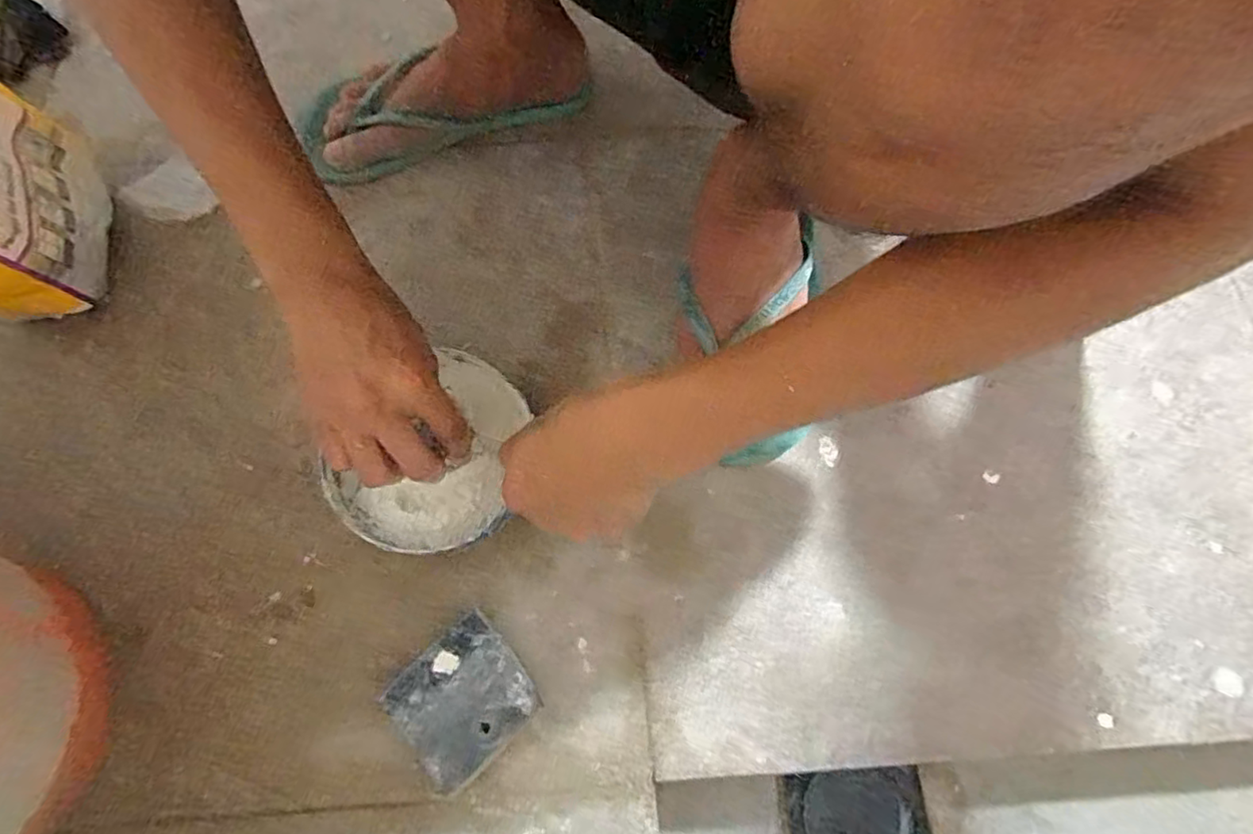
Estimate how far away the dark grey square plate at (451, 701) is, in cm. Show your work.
Endpoints: (410, 748), (516, 654)
Actual span ≈ 8.8 cm
Span in pixels = √((516 - 410)² + (748 - 654)²) = 142 px
Focal length ≈ 610 px
Distance from the camera = focal length · actual span / span in pixels = 610 · 8.8 / 142 = 37.8 cm
